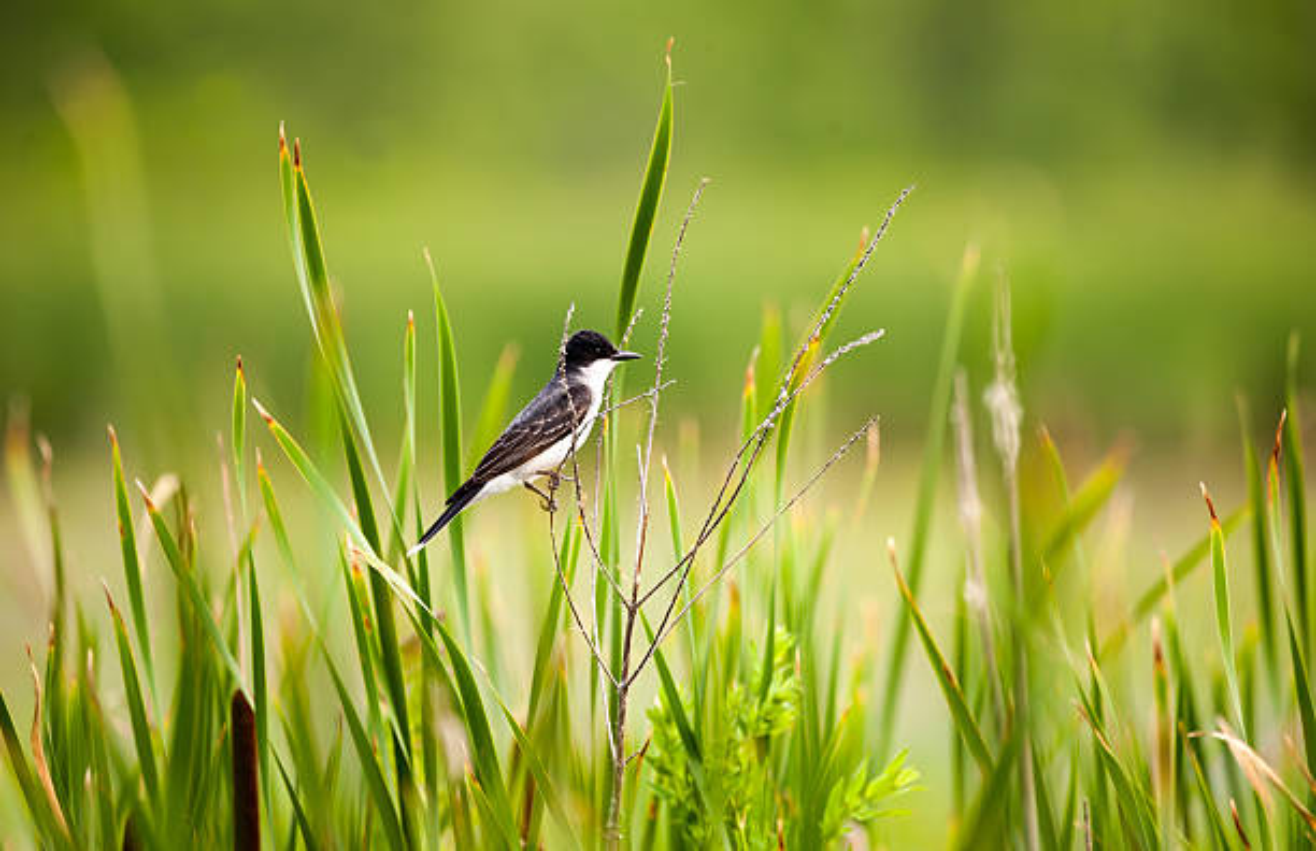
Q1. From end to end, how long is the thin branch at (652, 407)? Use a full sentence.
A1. The true length of the thin branch at (652, 407), not its pixel size, is 0.29 m.

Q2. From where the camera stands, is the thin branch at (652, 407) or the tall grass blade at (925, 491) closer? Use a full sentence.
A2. Comparing the thin branch at (652, 407) and the tall grass blade at (925, 491), the smaller distance from the camera belongs to the thin branch.

